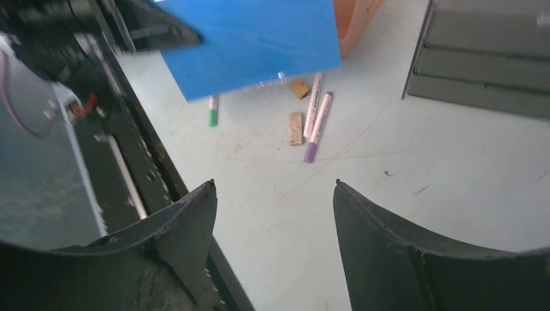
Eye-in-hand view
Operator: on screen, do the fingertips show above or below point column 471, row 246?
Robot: above
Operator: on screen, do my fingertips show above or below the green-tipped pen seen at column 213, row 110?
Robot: below
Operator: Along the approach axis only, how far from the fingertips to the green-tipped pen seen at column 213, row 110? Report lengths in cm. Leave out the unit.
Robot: 29.1
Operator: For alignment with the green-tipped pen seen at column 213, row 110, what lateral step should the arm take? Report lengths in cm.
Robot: 11.0 to the left
